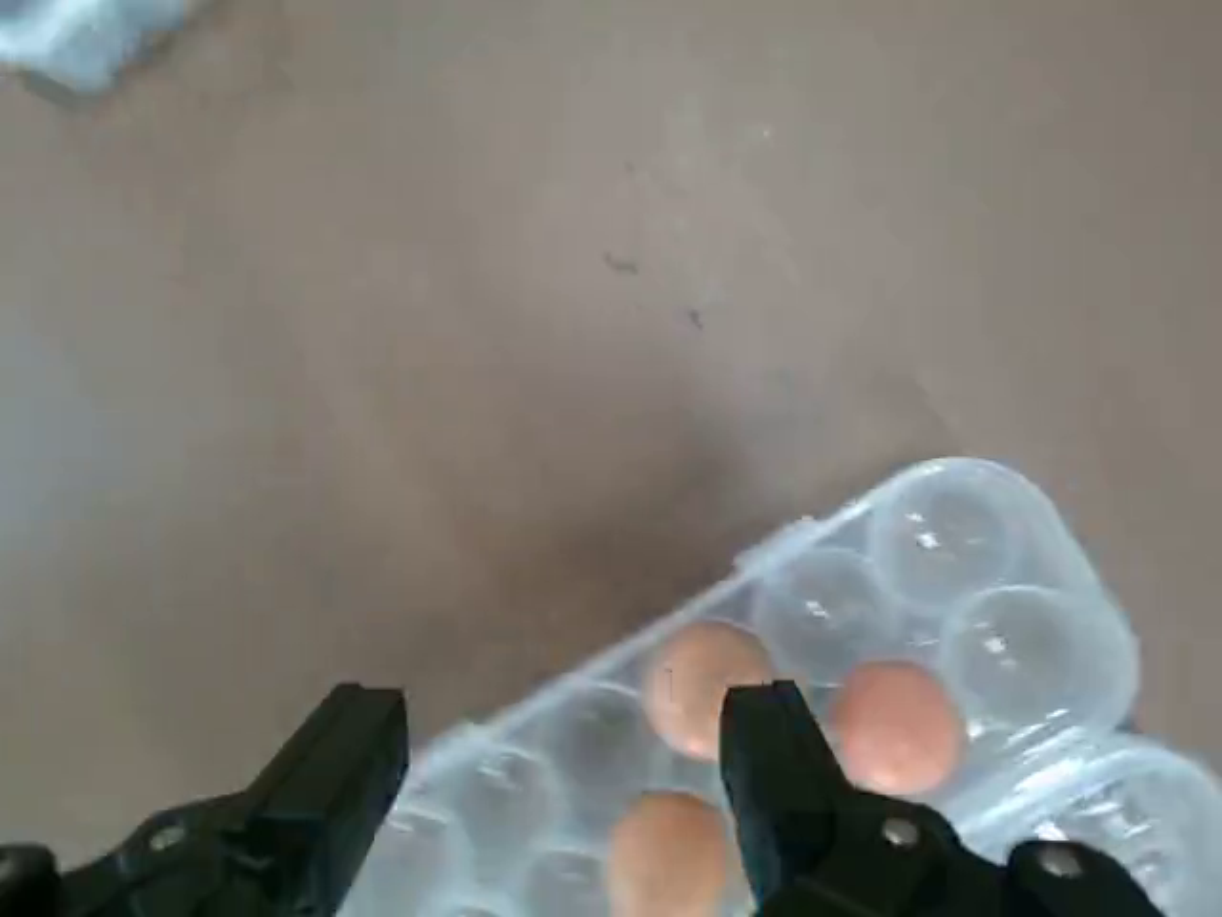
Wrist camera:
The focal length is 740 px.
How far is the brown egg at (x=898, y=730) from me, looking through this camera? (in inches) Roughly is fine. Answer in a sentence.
The brown egg at (x=898, y=730) has a depth from the camera of 10 inches.
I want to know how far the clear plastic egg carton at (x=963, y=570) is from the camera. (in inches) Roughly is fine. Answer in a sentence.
The clear plastic egg carton at (x=963, y=570) sits 10 inches from the camera.
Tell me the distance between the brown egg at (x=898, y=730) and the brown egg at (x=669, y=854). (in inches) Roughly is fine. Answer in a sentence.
The vector from the brown egg at (x=898, y=730) to the brown egg at (x=669, y=854) has a length of 4 inches.
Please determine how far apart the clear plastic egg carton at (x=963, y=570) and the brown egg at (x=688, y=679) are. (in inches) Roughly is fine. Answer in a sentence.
A string stretched from the clear plastic egg carton at (x=963, y=570) to the brown egg at (x=688, y=679) would measure 4 inches.
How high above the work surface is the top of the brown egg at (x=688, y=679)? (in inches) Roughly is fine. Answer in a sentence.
Measured up from the work surface, the highest point of the brown egg at (x=688, y=679) is at 2 inches.
